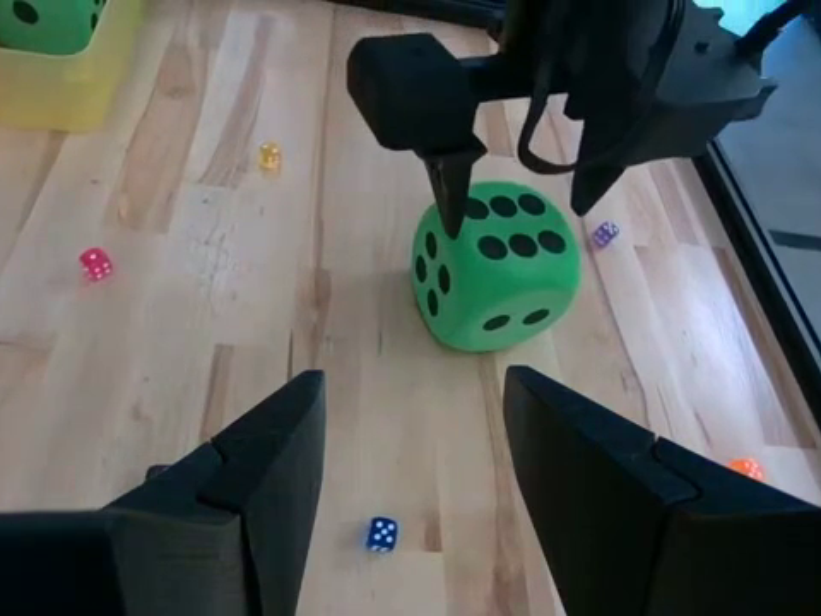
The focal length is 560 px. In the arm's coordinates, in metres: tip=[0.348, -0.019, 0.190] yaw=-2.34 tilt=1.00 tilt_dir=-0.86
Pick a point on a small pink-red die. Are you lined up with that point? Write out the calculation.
Small pink-red die: pixel (96, 264)
Spot straight below the gripper: (338, 588)
Offset right in the image ≈ -0.154 m
Offset up in the image ≈ 0.169 m
Image right, in the arm's axes = (cos(yaw), sin(yaw)) = (cos(-2.34), sin(-2.34)) = (-0.696, -0.718)
Image up, in the arm's axes = (-sin(yaw), cos(yaw)) = (0.718, -0.696)
Move = offset right × image right + offset up × image up = -0.154 × (-0.696, -0.718) + 0.169 × (0.718, -0.696) = (0.229, -0.007) m
New position = tip + move = (0.348, -0.019) + (0.229, -0.007) = (0.577, -0.026) m
Distance to move = √(0.229² + (-0.007)²) = 0.229 m
Lined up (within 0.02 m)? 0.229 ≥ 0.02, so no
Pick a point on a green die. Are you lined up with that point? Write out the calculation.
Green die: pixel (496, 276)
Spot straight below the gripper: (338, 588)
Offset right in the image ≈ 0.073 m
Offset up in the image ≈ 0.140 m
Image right, in the arm's axes = (cos(yaw), sin(yaw)) = (cos(-2.34), sin(-2.34)) = (-0.696, -0.718)
Image up, in the arm's axes = (-sin(yaw), cos(yaw)) = (0.718, -0.696)
Move = offset right × image right + offset up × image up = 0.073 × (-0.696, -0.718) + 0.140 × (0.718, -0.696) = (0.050, -0.150) m
New position = tip + move = (0.348, -0.019) + (0.050, -0.150) = (0.398, -0.169) m
Distance to move = √(0.050² + (-0.150)²) = 0.158 m
Lined up (within 0.02 m)? 0.158 ≥ 0.02, so no
